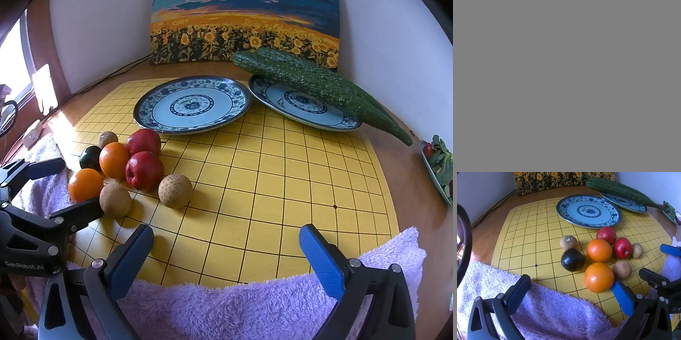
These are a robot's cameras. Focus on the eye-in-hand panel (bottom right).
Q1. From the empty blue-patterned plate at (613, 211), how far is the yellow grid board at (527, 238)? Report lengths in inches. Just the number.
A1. 8

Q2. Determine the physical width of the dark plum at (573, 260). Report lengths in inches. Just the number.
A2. 1

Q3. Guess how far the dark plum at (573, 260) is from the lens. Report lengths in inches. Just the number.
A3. 4

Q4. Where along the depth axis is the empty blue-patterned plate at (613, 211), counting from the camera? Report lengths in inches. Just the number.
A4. 8

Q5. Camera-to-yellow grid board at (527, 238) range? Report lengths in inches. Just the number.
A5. 6

